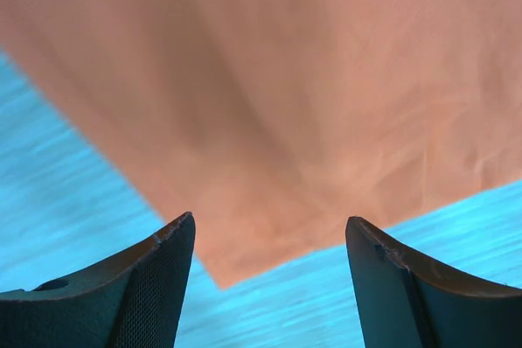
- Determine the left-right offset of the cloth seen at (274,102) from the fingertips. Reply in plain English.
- About 0.1 cm right, I think.
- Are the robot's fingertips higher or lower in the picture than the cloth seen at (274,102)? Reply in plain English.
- In the picture, the robot's fingertips appear lower than the cloth seen at (274,102).
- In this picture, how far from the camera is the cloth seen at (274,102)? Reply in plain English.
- 16.4 cm or so.
